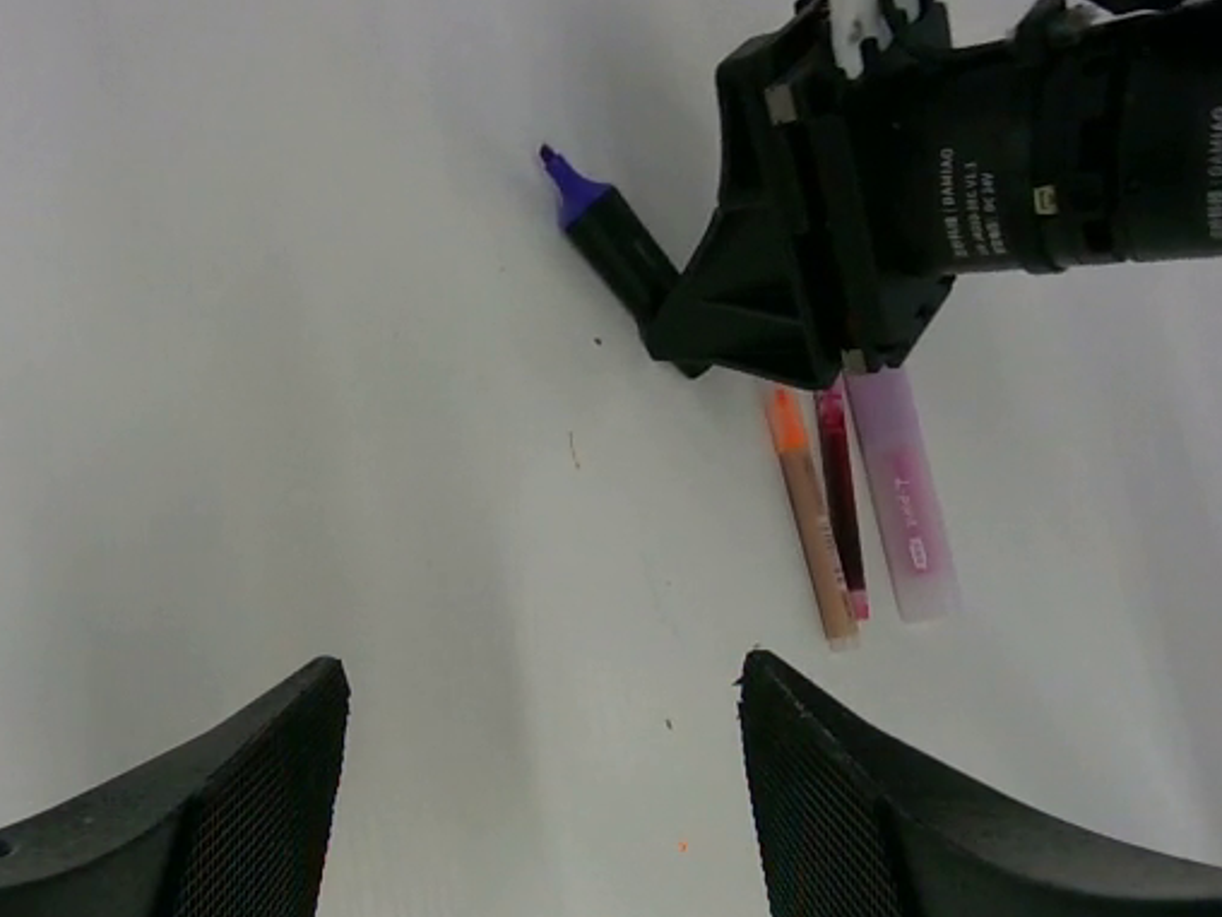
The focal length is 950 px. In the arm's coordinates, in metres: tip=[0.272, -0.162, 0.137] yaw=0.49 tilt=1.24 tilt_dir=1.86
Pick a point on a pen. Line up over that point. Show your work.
Pen: pixel (607, 217)
Going straight down, the gripper lands at: (302, 751)
Error right in the picture ≈ 0.090 m
Error up in the picture ≈ 0.189 m
Picture right, in the arm's axes = (cos(yaw), sin(yaw)) = (cos(0.49), sin(0.49)) = (0.882, 0.471)
Picture up, in the arm's axes = (-sin(yaw), cos(yaw)) = (-0.471, 0.882)
Move = error right × picture right + error up × picture up = 0.090 × (0.882, 0.471) + 0.189 × (-0.471, 0.882) = (-0.010, 0.209) m
New position = tip + move = (0.272, -0.162) + (-0.010, 0.209) = (0.262, 0.047) m
Distance to move = √((-0.010)² + 0.209²) = 0.209 m
Lined up already (within 0.02 m)? 0.209 ≥ 0.02, so no
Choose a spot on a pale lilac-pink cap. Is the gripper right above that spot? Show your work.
Pale lilac-pink cap: pixel (896, 492)
Going straight down, the gripper lands at: (302, 751)
Error right in the picture ≈ 0.233 m
Error up in the picture ≈ 0.114 m
Picture right, in the arm's axes = (cos(yaw), sin(yaw)) = (cos(0.49), sin(0.49)) = (0.882, 0.471)
Picture up, in the arm's axes = (-sin(yaw), cos(yaw)) = (-0.471, 0.882)
Move = error right × picture right + error up × picture up = 0.233 × (0.882, 0.471) + 0.114 × (-0.471, 0.882) = (0.152, 0.210) m
New position = tip + move = (0.272, -0.162) + (0.152, 0.210) = (0.424, 0.048) m
Distance to move = √(0.152² + 0.210²) = 0.259 m
Lined up (within 0.02 m)? 0.259 ≥ 0.02, so no
